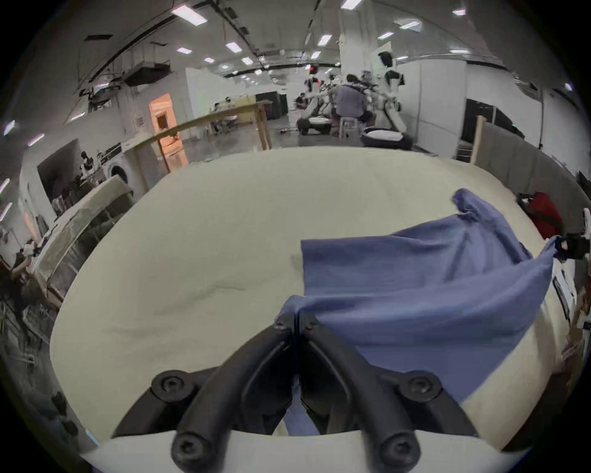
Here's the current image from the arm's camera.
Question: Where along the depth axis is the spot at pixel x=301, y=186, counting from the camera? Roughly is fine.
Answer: 0.48m

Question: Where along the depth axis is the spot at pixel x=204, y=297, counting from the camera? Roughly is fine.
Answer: 0.23m

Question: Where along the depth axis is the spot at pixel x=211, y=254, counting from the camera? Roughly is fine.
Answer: 0.30m

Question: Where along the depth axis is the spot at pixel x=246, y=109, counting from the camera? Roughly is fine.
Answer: 1.23m

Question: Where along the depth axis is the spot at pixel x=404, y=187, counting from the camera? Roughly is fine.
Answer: 0.44m

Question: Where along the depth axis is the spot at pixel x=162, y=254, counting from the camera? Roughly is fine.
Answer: 0.31m

